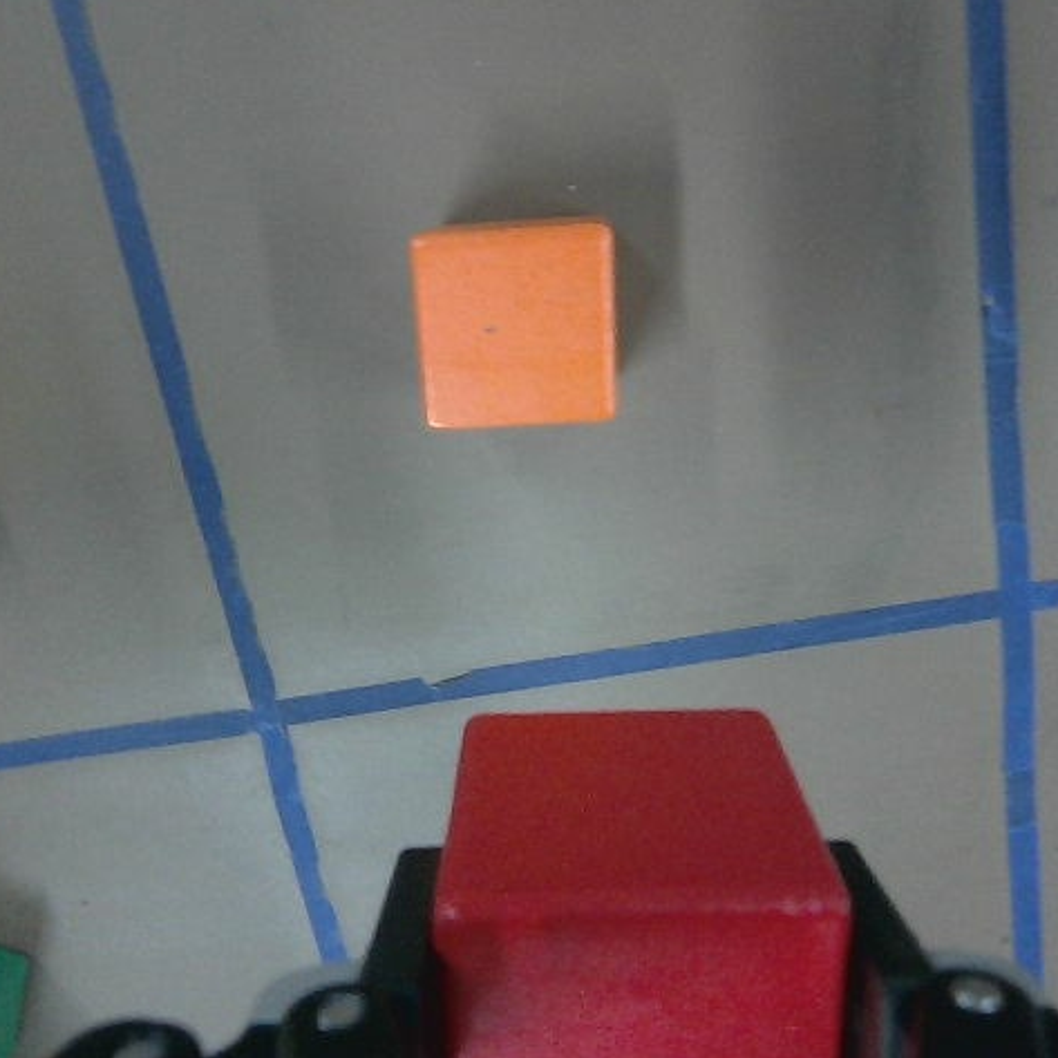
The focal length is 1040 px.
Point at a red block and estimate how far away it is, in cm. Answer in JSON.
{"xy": [640, 900], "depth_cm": 12.2}
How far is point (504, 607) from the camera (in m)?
0.333
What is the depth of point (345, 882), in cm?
36.9
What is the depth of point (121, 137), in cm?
29.0
